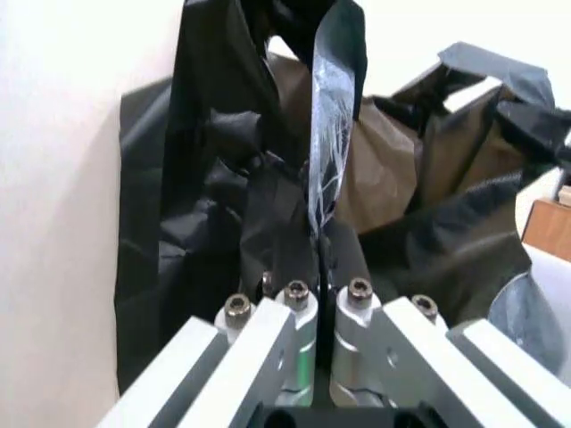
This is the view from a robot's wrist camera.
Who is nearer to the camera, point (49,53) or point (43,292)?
point (49,53)
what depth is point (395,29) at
0.557 m
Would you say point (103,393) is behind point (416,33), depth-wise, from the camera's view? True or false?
false
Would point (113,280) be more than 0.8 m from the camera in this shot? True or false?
false
